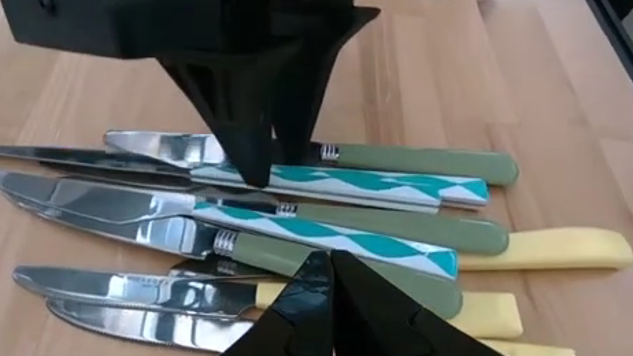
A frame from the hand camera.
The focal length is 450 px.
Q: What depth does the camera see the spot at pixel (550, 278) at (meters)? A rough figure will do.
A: roughly 0.22 meters
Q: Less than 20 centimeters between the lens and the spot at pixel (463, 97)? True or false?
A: false
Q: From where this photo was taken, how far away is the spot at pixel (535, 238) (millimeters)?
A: roughly 219 millimeters
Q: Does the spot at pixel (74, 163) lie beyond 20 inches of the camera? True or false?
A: false
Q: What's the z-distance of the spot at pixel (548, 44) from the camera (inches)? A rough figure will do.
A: roughly 13 inches
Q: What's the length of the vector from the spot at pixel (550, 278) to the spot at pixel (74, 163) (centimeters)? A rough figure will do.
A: roughly 24 centimeters
